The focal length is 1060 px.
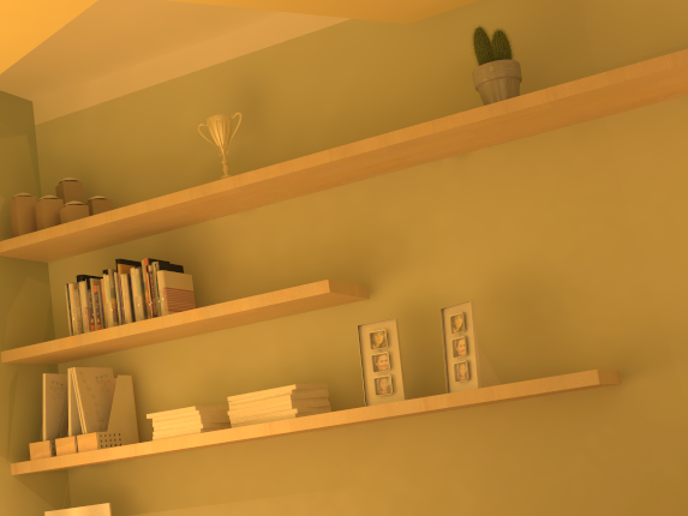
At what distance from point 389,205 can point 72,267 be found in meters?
1.33

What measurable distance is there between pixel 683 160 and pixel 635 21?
0.46 meters

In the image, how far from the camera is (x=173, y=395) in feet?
12.5

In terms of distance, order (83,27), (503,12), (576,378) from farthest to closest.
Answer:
(83,27) → (503,12) → (576,378)

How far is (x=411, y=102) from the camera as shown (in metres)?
3.53

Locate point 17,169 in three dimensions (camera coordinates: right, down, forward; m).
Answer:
(-1.26, -0.34, 4.08)

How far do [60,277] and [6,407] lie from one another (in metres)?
0.58

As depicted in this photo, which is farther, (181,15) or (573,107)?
(181,15)

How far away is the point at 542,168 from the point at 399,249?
0.53m

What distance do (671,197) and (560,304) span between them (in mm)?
451

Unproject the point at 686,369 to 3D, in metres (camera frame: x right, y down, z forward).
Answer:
(0.98, 0.32, 3.07)

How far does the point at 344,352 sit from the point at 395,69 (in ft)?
3.15

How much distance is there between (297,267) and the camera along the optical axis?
3652 millimetres

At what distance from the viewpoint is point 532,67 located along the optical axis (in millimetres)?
3366

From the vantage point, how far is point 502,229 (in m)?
3.35

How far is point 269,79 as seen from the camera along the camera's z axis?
12.4 feet

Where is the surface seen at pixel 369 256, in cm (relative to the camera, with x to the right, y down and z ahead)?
(8, -1, 354)

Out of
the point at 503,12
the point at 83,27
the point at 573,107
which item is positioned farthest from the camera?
the point at 83,27

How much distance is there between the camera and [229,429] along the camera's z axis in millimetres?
3353

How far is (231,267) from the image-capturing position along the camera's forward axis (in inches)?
148

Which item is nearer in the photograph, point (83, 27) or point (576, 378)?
point (576, 378)

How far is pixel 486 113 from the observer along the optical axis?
3095mm
